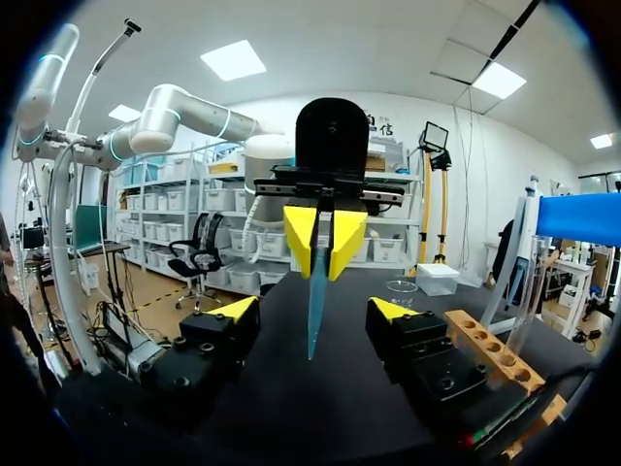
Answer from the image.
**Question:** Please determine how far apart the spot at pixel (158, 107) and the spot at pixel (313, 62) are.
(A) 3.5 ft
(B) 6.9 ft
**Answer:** (B) 6.9 ft

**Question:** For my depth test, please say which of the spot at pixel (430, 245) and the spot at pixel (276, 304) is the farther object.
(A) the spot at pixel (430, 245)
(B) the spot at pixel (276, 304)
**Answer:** (A) the spot at pixel (430, 245)

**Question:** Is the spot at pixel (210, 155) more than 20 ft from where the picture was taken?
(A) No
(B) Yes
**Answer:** (A) No

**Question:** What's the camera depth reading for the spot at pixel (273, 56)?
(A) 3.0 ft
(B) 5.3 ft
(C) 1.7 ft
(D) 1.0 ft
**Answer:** (B) 5.3 ft

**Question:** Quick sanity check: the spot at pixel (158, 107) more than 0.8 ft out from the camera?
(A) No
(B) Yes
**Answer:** (B) Yes

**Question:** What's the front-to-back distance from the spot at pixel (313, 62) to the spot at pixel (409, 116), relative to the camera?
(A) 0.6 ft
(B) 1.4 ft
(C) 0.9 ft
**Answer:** (B) 1.4 ft

